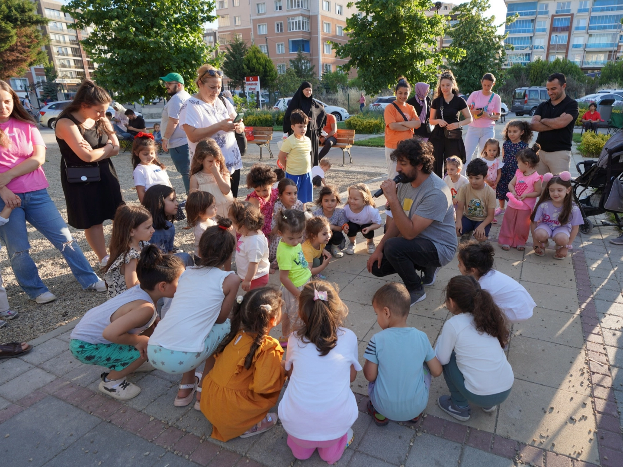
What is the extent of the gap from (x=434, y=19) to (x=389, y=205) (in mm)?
12174

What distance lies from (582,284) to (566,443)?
7.71 ft

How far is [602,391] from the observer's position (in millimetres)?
2541

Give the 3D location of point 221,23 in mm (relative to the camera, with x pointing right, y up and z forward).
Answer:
(-12444, 29088, 55121)

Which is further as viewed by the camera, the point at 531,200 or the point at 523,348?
the point at 531,200

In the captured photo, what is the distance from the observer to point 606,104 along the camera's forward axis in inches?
726

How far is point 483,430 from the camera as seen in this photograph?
7.48 feet

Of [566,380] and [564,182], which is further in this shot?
[564,182]

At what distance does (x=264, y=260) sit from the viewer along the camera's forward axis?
3460 millimetres

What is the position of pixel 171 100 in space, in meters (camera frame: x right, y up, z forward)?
(-1.81, 1.73, 5.18)

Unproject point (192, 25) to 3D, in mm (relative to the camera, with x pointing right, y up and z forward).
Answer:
(-3418, 6000, 11516)

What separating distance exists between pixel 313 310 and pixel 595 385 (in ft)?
6.77

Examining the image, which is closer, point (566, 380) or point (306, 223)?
point (566, 380)

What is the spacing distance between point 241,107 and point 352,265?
60.1 feet

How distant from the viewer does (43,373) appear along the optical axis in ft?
9.61

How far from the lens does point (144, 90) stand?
11608 millimetres

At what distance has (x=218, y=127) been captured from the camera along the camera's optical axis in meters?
4.58

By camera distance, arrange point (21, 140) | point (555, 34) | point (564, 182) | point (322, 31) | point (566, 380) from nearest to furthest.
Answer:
point (566, 380)
point (21, 140)
point (564, 182)
point (322, 31)
point (555, 34)

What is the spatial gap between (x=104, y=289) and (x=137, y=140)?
1591mm

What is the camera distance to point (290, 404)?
2044 millimetres

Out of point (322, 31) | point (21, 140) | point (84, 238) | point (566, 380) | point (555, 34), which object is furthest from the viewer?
point (555, 34)

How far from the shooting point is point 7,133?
3499mm

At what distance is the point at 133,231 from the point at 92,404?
120 cm
